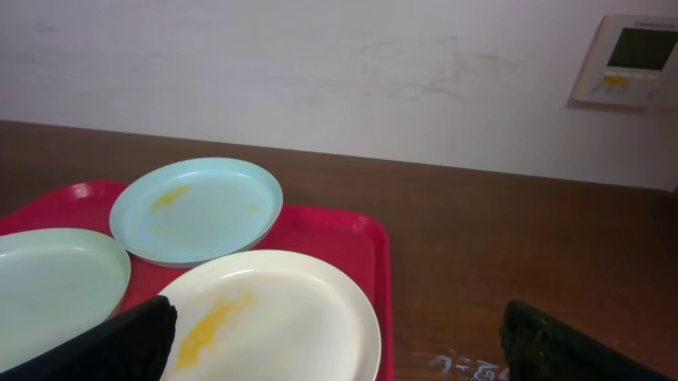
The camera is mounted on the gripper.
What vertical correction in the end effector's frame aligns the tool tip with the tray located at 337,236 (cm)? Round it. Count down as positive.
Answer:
15
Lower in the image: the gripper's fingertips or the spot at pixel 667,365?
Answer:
the spot at pixel 667,365
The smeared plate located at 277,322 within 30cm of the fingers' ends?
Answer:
yep
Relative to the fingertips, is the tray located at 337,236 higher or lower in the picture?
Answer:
higher
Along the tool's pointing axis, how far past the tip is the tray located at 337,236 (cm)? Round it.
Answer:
28
